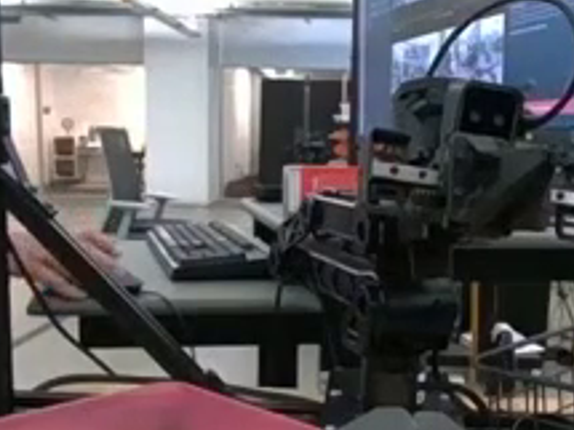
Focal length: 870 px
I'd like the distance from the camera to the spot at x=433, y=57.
roughly 1.30 metres

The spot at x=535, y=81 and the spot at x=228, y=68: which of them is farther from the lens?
the spot at x=228, y=68

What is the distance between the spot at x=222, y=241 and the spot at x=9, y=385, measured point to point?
roughly 0.61 metres

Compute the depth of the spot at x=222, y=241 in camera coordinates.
roughly 1.36 metres

